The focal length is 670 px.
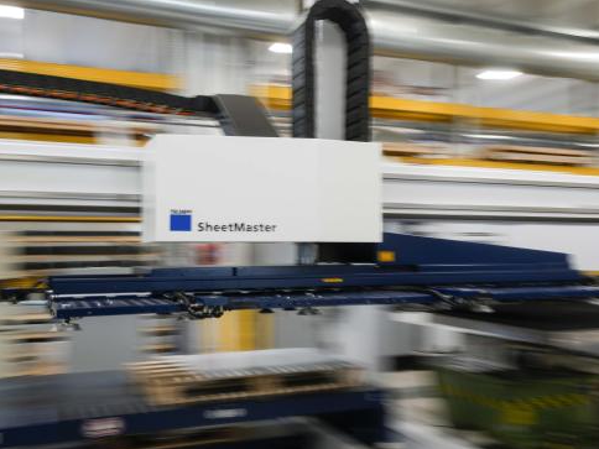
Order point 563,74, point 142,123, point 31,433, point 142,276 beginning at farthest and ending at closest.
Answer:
1. point 563,74
2. point 142,123
3. point 31,433
4. point 142,276

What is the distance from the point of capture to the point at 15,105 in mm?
4125

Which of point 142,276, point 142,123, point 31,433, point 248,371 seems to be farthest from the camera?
point 142,123

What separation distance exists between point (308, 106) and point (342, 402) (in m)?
1.40

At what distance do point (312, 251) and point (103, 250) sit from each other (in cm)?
299

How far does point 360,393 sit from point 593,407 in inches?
48.1

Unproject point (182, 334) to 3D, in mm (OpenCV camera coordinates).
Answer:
(-922, 887, 5480)

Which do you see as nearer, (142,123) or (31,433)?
(31,433)

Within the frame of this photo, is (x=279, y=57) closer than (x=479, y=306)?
No

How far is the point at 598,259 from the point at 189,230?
2297mm

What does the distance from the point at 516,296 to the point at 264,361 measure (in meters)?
1.43

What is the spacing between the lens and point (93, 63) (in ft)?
20.7

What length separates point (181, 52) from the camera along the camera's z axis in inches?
214

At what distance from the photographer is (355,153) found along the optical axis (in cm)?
244

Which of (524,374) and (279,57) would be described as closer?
(524,374)

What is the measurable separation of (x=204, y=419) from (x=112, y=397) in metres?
0.52

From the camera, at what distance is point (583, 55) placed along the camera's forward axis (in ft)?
19.5

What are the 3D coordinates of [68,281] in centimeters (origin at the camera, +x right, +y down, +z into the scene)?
(-72, 18, 220)

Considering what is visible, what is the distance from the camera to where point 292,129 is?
289 cm

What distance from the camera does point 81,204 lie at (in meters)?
2.43

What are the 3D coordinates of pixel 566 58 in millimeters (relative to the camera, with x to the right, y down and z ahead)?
(2444, -1520, 5903)

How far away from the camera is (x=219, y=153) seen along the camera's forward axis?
2.26 metres

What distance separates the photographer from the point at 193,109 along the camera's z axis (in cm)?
281
